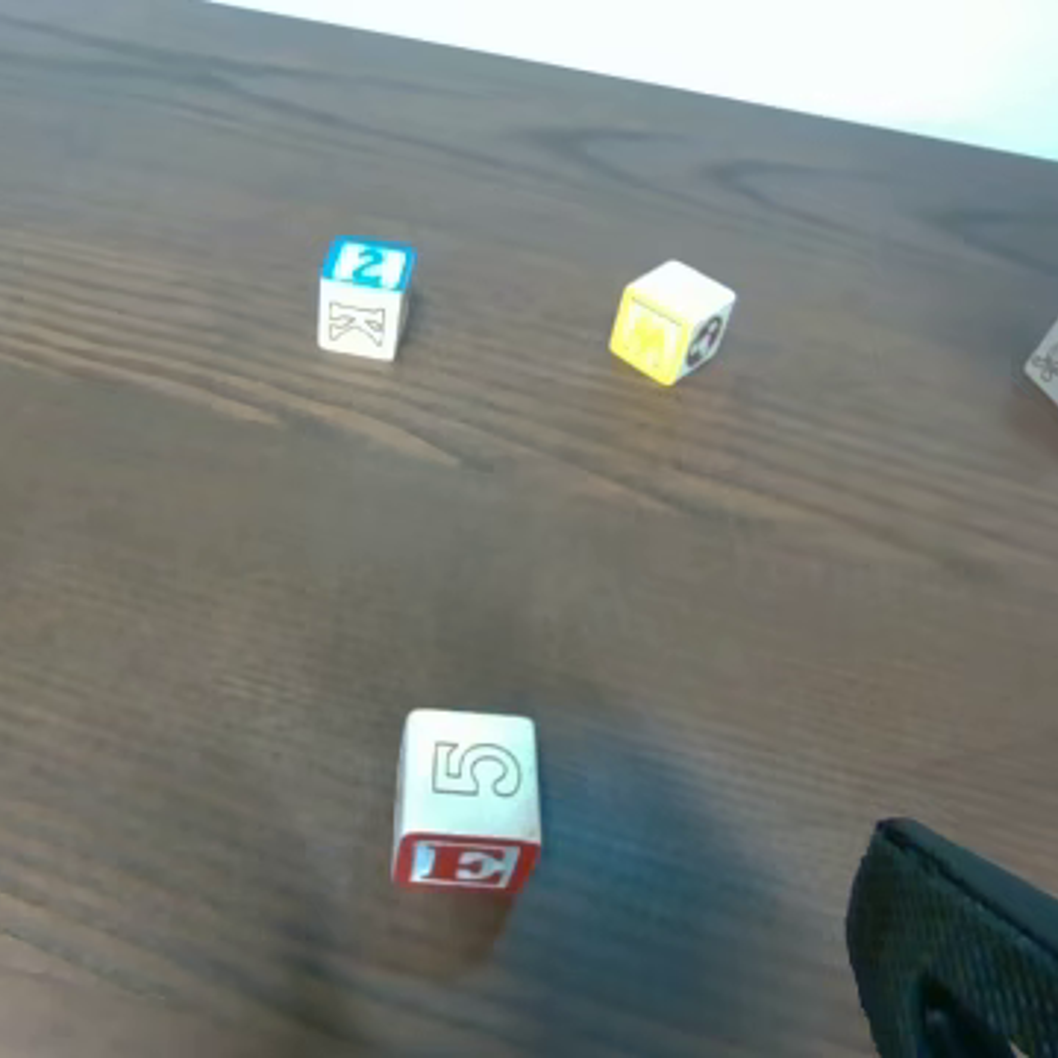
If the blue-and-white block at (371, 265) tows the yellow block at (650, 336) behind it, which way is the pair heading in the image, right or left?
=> left
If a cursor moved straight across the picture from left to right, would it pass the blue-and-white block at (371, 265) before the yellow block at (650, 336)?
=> yes
